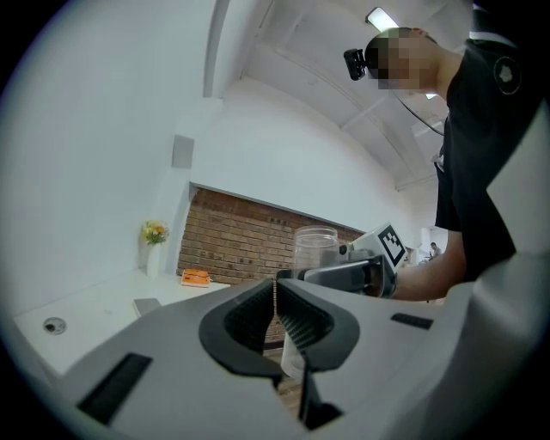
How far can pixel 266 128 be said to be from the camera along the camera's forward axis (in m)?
1.152

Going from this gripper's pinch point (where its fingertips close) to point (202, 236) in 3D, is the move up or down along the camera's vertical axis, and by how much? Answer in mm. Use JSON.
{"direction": "down", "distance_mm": 88}

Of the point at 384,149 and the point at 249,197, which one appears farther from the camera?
the point at 384,149

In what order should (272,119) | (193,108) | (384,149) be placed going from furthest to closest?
(384,149) > (272,119) > (193,108)

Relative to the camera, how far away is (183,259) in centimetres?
85.7

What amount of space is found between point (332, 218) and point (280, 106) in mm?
1472

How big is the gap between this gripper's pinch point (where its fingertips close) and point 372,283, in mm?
120

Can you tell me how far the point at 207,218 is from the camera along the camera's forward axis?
3.199ft

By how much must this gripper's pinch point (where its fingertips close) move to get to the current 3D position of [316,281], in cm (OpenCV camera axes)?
(3.1, 0.4, 0.0)

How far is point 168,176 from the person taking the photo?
0.722 meters

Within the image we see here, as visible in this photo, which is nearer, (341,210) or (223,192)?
(223,192)

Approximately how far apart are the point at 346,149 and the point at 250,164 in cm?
155.6

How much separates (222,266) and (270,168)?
933 millimetres

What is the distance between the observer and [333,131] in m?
1.605

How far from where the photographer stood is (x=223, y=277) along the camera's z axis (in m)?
0.956

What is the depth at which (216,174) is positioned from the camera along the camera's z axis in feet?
3.018

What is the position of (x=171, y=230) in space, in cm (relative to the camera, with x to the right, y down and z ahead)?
(-66.0, 7.6, 69.9)

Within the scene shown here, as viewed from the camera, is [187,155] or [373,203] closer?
[187,155]

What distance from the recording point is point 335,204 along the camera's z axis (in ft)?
4.501

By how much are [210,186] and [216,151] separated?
0.309 meters

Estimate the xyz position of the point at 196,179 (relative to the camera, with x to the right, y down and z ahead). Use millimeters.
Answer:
(-581, -295, 854)

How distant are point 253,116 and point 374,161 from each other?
2356mm

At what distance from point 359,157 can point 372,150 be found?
60.8 cm

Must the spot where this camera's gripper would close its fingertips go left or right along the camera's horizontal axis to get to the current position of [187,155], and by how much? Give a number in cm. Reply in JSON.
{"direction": "left", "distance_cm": 59.2}

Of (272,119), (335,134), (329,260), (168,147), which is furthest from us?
(335,134)

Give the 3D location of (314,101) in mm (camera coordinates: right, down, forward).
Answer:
(566, -1661, 1422)

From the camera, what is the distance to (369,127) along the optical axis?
157.3 centimetres
